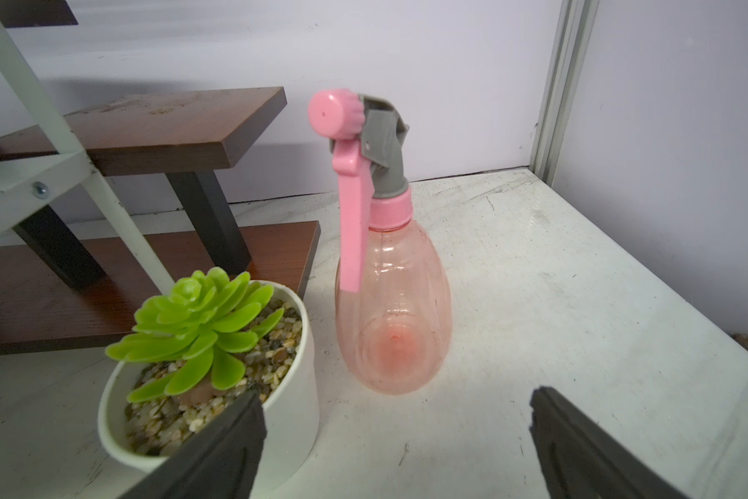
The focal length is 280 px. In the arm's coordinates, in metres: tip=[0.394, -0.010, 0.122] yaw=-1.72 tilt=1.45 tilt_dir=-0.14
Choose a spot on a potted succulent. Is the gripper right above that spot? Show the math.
Potted succulent: at (171, 389)
Where the gripper would land: below the image
Error right in the image ≈ -0.084 m
Error up in the image ≈ 0.008 m
Image right, in the arm's axes = (cos(yaw), sin(yaw)) = (cos(-1.72), sin(-1.72)) = (-0.149, -0.989)
Image up, in the arm's axes = (-sin(yaw), cos(yaw)) = (0.989, -0.149)
Move = error right · image right + error up · image up = -0.084 · (-0.149, -0.989) + 0.008 · (0.989, -0.149) = (0.020, 0.082) m
Target = tip + move = (0.394, -0.010) + (0.020, 0.082) = (0.414, 0.072) m
Length of the move = √(0.020² + 0.082²) = 0.084 m
Lined up (within 0.02 m)? 0.084 ≥ 0.02, so no
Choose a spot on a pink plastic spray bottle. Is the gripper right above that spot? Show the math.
Pink plastic spray bottle: at (393, 289)
Where the gripper would land: below the image
Error right in the image ≈ -0.002 m
Error up in the image ≈ 0.068 m
Image right, in the arm's axes = (cos(yaw), sin(yaw)) = (cos(-1.72), sin(-1.72)) = (-0.149, -0.989)
Image up, in the arm's axes = (-sin(yaw), cos(yaw)) = (0.989, -0.149)
Move = error right · image right + error up · image up = -0.002 · (-0.149, -0.989) + 0.068 · (0.989, -0.149) = (0.068, -0.008) m
Target = tip + move = (0.394, -0.010) + (0.068, -0.008) = (0.462, -0.018) m
Length of the move = √(0.068² + (-0.008)²) = 0.068 m
Lined up (within 0.02 m)? 0.068 ≥ 0.02, so no
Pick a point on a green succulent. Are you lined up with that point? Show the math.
Green succulent: at (190, 324)
Where the gripper would land: below the image
Error right in the image ≈ -0.089 m
Error up in the image ≈ 0.031 m
Image right, in the arm's axes = (cos(yaw), sin(yaw)) = (cos(-1.72), sin(-1.72)) = (-0.149, -0.989)
Image up, in the arm's axes = (-sin(yaw), cos(yaw)) = (0.989, -0.149)
Move = error right · image right + error up · image up = -0.089 · (-0.149, -0.989) + 0.031 · (0.989, -0.149) = (0.044, 0.083) m
Target = tip + move = (0.394, -0.010) + (0.044, 0.083) = (0.438, 0.073) m
Length of the move = √(0.044² + 0.083²) = 0.094 m
Lined up (within 0.02 m)? 0.094 ≥ 0.02, so no
